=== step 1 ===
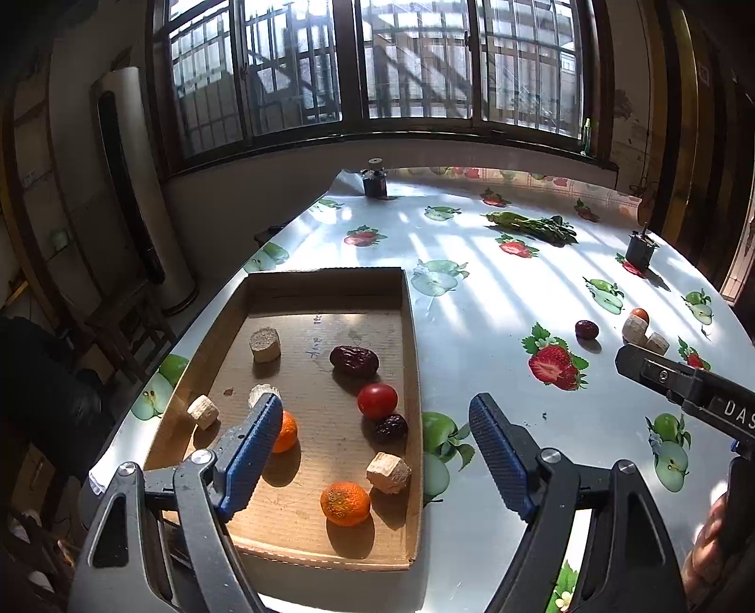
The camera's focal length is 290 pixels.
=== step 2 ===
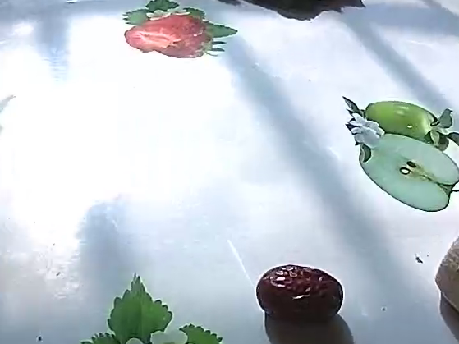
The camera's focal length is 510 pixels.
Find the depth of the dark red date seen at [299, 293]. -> Estimated at 7.3in.
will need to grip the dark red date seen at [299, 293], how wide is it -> About 0.9in, judging by the image.
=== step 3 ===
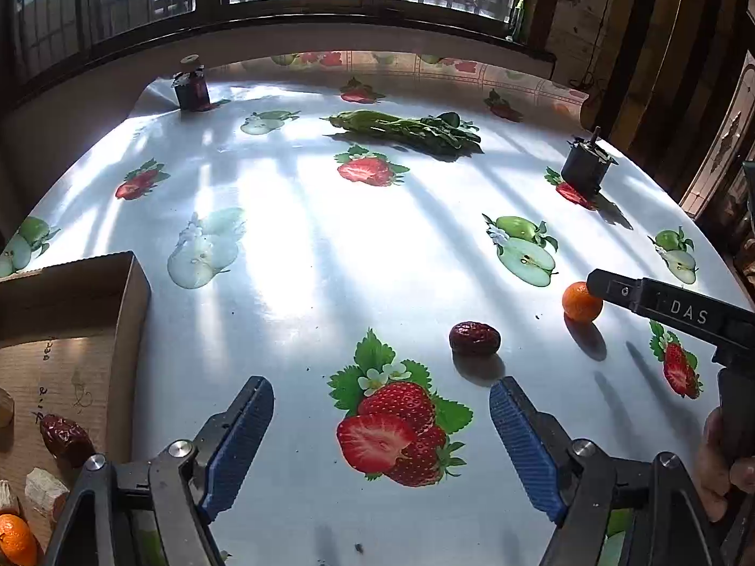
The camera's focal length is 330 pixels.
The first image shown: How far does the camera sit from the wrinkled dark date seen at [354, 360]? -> The wrinkled dark date seen at [354, 360] sits about 9.9in away.
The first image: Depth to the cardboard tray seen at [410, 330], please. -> It's 10.6in away.
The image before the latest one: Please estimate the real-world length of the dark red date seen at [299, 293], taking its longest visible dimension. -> Around 1.3in long.
